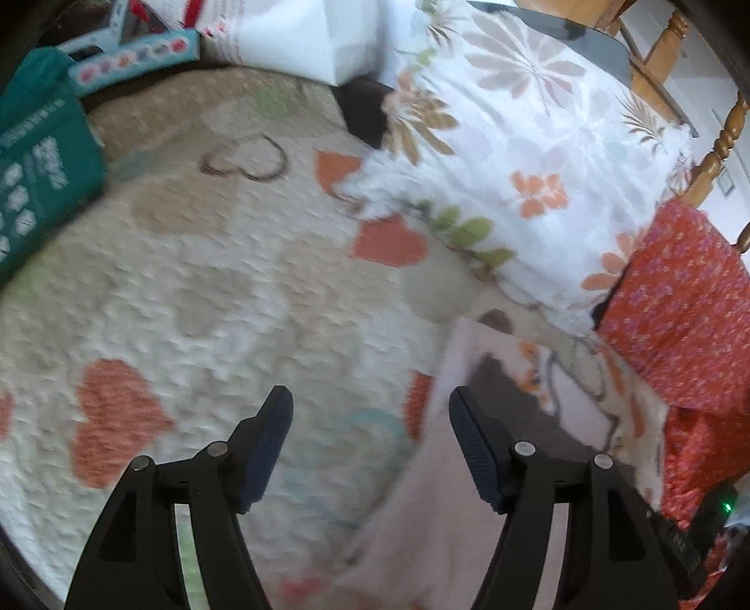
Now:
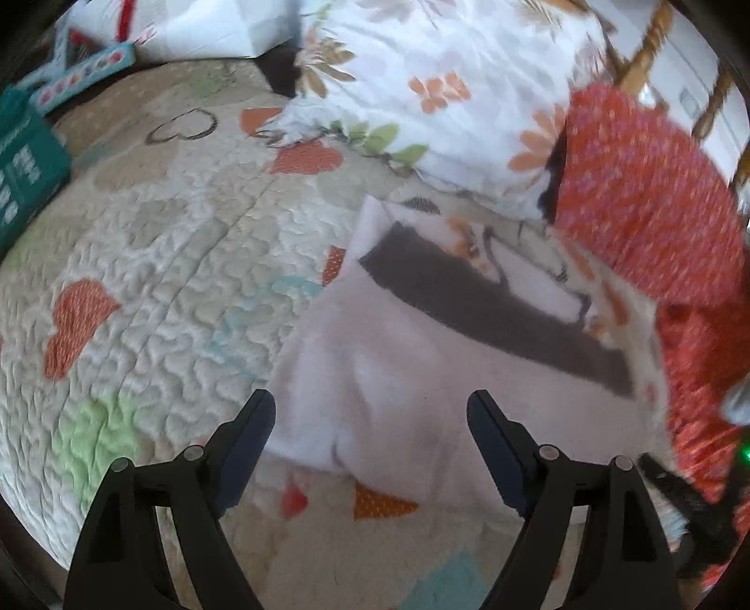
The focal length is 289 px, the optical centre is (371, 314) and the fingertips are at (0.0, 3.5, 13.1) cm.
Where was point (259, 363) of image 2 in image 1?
[340, 506]
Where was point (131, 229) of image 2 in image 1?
[179, 302]
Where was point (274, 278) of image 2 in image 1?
[356, 408]
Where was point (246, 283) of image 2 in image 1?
[325, 412]
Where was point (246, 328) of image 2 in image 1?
[326, 467]
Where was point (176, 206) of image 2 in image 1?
[238, 283]
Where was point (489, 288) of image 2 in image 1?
[544, 422]
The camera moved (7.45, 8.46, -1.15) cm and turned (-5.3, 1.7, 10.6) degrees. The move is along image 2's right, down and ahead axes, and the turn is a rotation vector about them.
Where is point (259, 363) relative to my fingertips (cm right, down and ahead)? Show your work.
Same point in image 1: (340, 506)
Lens distortion: too large to triangulate
Depth ≈ 19.0 cm
Right of the camera ≈ -7.9 cm
Down from the camera ≈ 3.4 cm
Offset = (right, down, depth) − fingertips = (-7.9, 3.4, 19.0) − (0.0, 3.5, 13.1) = (-7.9, -0.1, 5.9) cm
Between the fingers? no
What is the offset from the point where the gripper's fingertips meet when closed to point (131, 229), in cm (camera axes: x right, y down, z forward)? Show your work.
Same point in image 1: (179, 302)
Lens distortion: too large to triangulate
Depth ≈ 19.6 cm
Right of the camera ≈ -23.1 cm
Down from the camera ≈ -8.2 cm
Offset = (right, down, depth) − fingertips = (-23.1, -8.2, 19.6) − (0.0, 3.5, 13.1) = (-23.1, -11.7, 6.5) cm
Between the fingers? no
